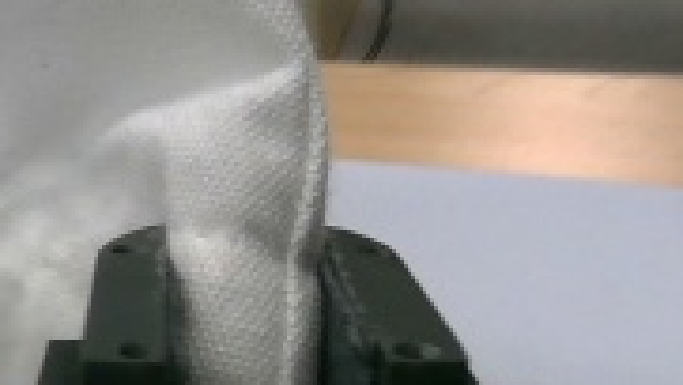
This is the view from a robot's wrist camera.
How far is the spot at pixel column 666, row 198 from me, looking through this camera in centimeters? Relative to the camera, the spot at pixel column 666, row 198 sits at a depth of 27.8 cm.
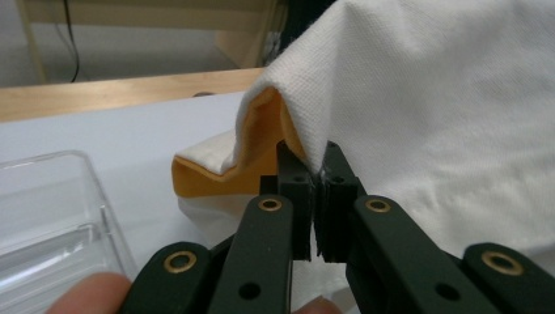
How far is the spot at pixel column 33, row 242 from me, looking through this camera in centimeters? Relative to the camera, the spot at pixel column 33, row 242 sits at a depth of 20.9 cm.
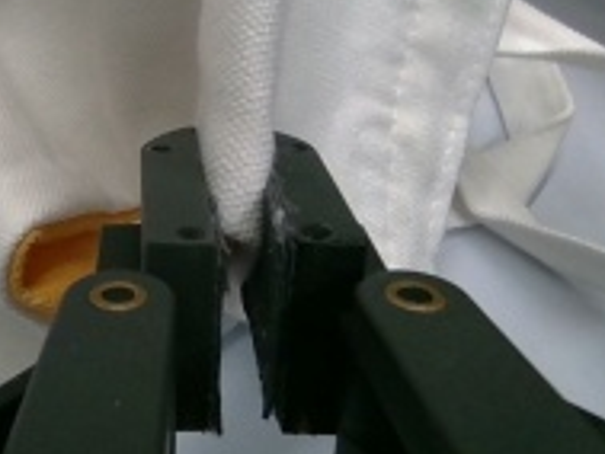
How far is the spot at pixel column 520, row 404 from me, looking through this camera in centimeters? Relative to the camera, the spot at pixel column 520, row 404 sits at a depth of 6.3 cm.
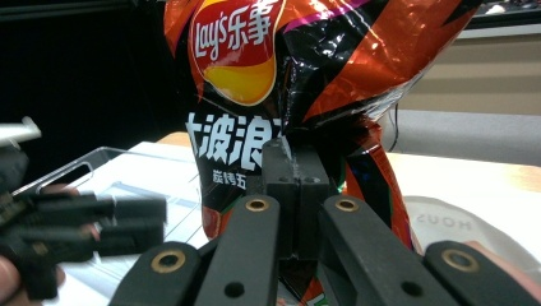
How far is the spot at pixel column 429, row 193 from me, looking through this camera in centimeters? Relative to the camera, the spot at pixel column 429, row 193 sits at a depth of 38.5 cm.
